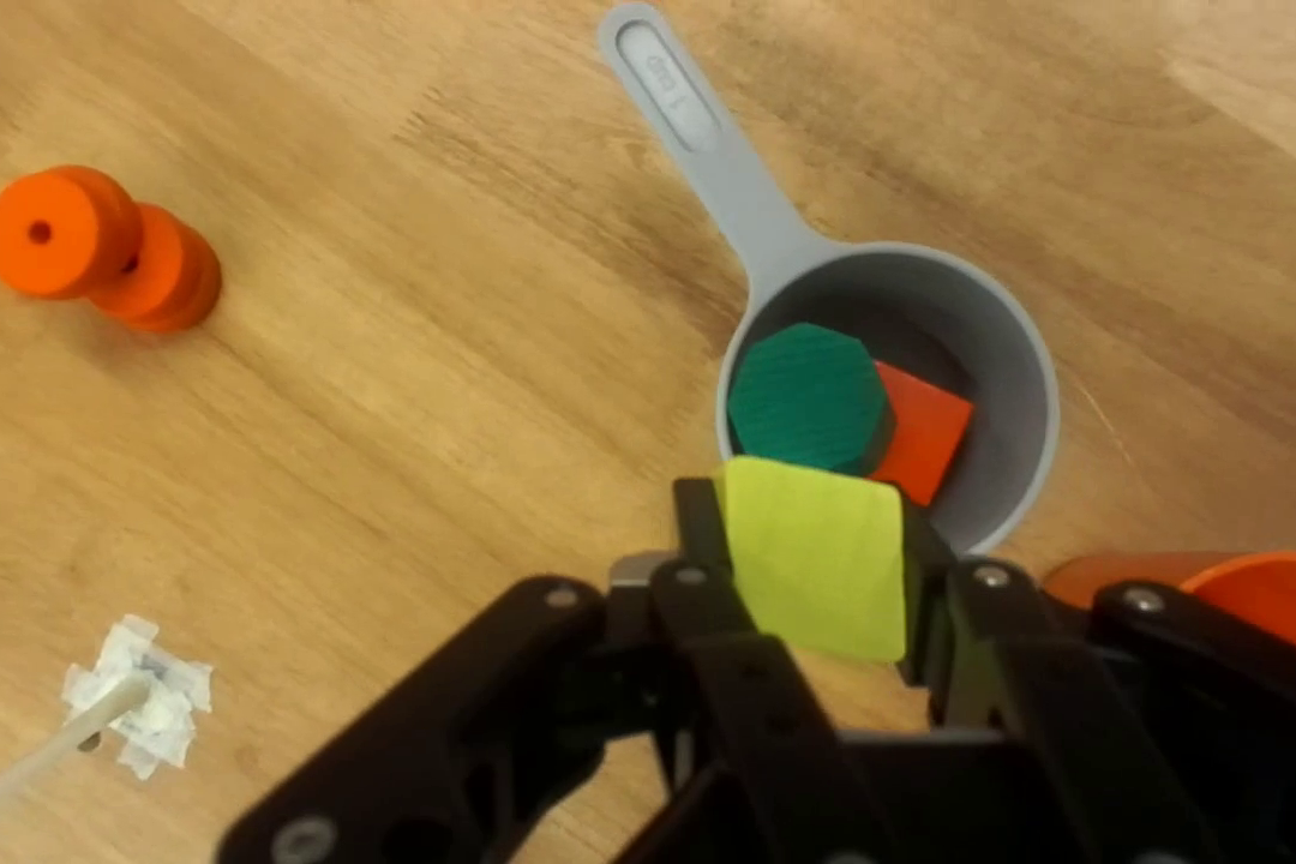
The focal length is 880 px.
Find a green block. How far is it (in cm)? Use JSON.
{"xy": [811, 418], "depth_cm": 22.2}
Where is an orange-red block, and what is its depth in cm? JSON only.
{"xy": [929, 409], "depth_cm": 24.6}
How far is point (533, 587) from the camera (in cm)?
12.1
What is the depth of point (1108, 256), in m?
0.277
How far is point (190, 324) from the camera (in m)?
0.292
